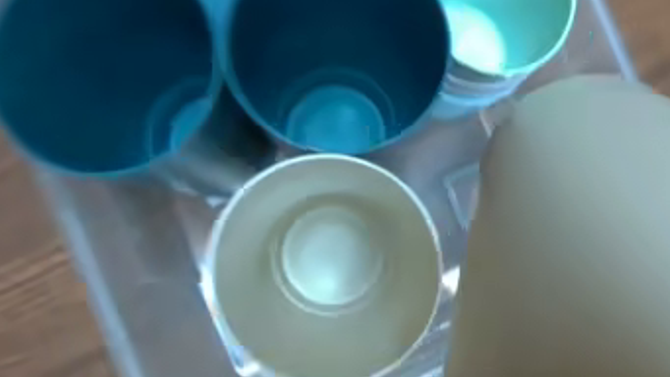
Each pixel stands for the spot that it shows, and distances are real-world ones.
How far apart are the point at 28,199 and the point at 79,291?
6.7 cm

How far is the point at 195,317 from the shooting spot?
42.4 centimetres

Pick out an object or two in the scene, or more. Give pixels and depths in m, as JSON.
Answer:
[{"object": "blue cup", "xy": [335, 42], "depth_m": 0.367}]

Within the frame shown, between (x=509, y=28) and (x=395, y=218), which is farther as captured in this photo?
(x=509, y=28)

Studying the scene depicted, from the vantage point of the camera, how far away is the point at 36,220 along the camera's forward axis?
43.6cm

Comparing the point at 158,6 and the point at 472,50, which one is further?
the point at 472,50

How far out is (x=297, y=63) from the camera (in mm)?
377

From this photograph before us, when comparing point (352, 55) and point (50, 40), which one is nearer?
point (50, 40)

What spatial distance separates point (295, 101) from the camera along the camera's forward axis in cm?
40.7

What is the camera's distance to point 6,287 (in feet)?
1.414

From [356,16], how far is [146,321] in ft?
0.767

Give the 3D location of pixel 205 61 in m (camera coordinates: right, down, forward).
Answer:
(-0.068, -0.068, 0.365)

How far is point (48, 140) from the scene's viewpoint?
281 millimetres

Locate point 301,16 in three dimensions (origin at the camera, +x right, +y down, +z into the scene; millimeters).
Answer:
(-15, -87, 336)

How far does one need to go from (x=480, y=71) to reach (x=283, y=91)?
13.6 cm

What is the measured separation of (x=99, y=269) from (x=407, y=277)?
13.9cm

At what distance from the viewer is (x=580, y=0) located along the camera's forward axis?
31.5cm

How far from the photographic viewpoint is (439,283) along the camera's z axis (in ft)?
0.824
